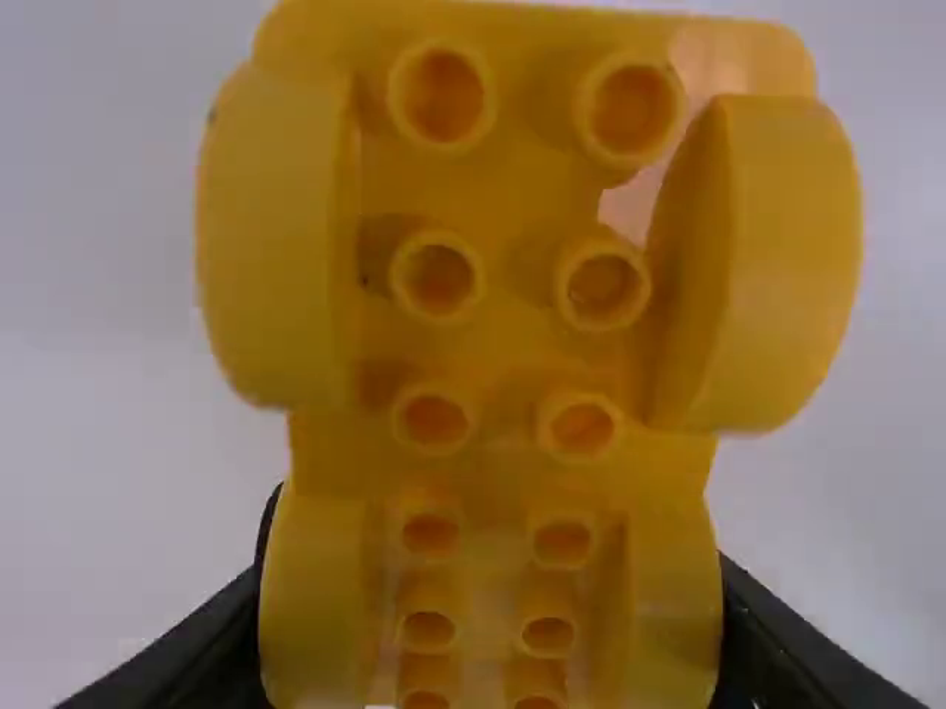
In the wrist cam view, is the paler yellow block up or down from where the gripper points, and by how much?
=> Up: 44 mm.
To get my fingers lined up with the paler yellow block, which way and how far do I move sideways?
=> Right: 2 mm.
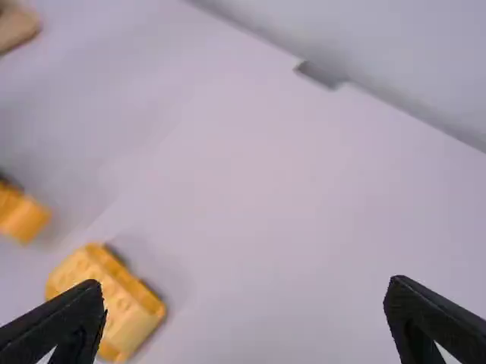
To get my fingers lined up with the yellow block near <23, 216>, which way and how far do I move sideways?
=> Left: 183 mm.
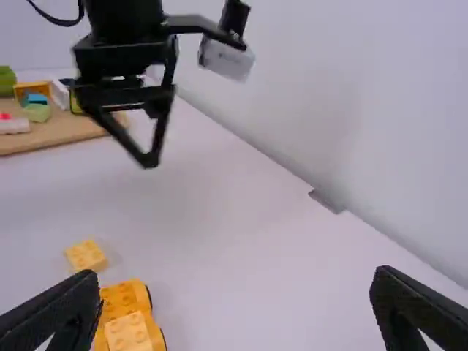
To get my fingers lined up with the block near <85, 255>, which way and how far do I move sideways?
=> Left: 166 mm.
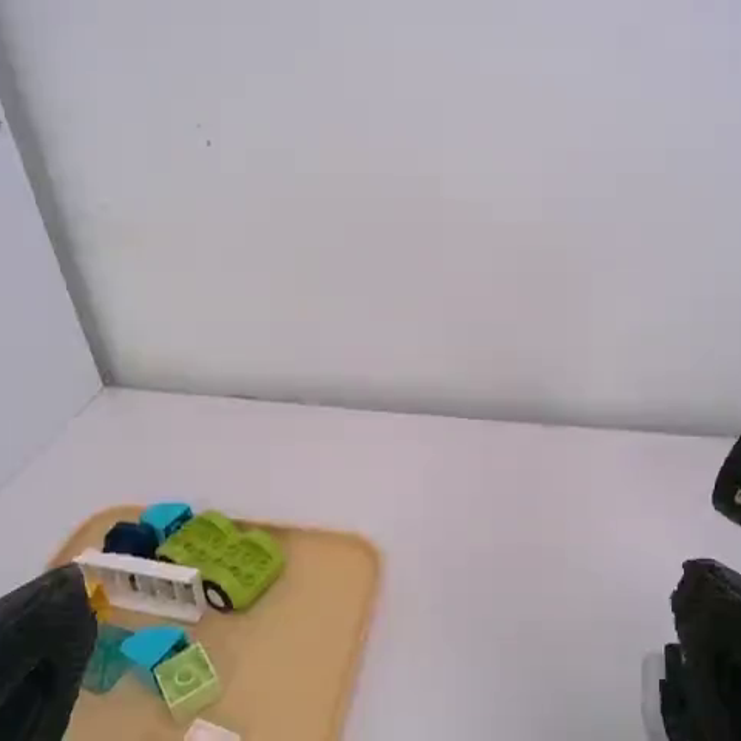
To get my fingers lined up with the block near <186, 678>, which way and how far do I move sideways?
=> Left: 127 mm.
